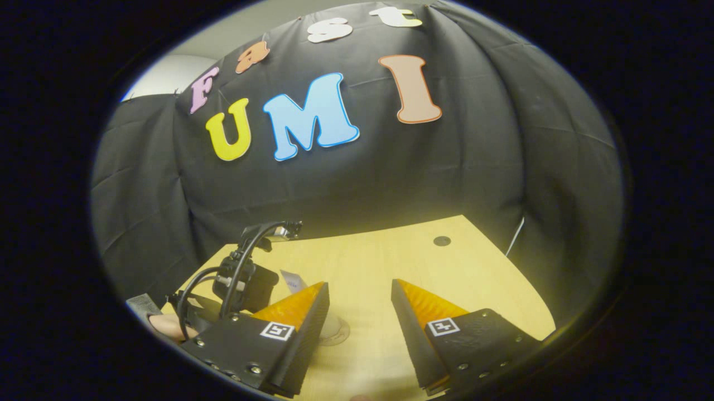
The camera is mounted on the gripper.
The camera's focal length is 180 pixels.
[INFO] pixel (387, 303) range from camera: 0.340 metres
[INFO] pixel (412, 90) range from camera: 0.451 metres
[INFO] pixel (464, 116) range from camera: 0.454 metres
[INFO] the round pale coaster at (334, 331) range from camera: 0.276 metres
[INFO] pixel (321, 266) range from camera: 0.519 metres
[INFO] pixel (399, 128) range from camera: 0.516 metres
